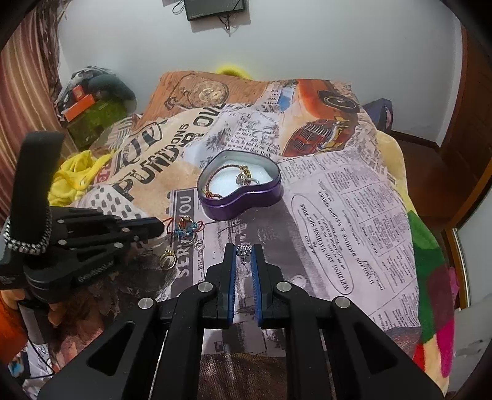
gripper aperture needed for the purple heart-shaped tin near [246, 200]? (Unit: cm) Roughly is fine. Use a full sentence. The purple heart-shaped tin near [246, 200] has a width of 10 centimetres.
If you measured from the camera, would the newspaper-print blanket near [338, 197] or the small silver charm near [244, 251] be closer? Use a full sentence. Looking at the newspaper-print blanket near [338, 197] and the small silver charm near [244, 251], the camera sits closer to the small silver charm.
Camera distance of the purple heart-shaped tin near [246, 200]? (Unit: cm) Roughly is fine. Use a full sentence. The purple heart-shaped tin near [246, 200] is at a depth of 22 centimetres.
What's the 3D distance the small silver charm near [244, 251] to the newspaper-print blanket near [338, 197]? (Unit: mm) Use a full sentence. The small silver charm near [244, 251] and the newspaper-print blanket near [338, 197] sit about 132 millimetres from each other.
